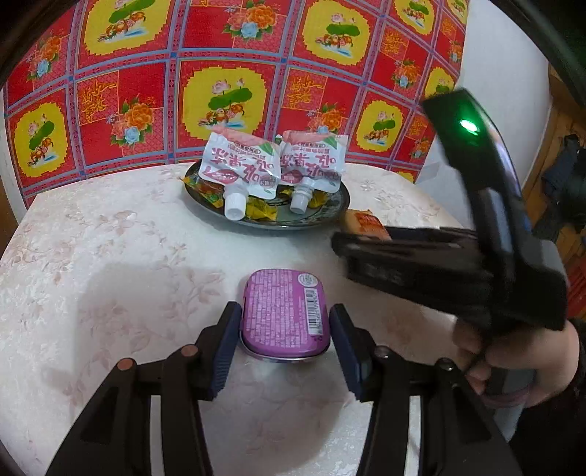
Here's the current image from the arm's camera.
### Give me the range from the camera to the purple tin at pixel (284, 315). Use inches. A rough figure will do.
4in

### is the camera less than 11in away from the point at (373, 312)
yes

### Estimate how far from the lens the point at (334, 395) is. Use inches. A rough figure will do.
4in

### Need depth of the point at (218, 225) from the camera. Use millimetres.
187mm

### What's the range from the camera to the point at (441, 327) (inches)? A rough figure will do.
6in

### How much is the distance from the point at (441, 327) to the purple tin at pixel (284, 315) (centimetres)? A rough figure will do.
14cm

